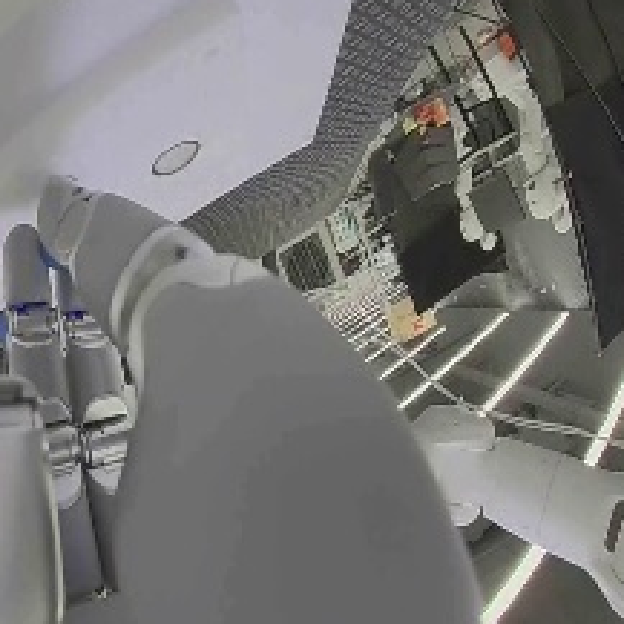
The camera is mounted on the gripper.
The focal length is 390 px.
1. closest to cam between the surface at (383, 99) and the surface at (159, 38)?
The surface at (159, 38), it seems.
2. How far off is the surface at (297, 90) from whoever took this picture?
The surface at (297, 90) sits about 17.0cm away.
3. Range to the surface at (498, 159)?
It's 225.5cm away.
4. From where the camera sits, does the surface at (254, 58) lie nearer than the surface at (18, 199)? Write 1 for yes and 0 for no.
0
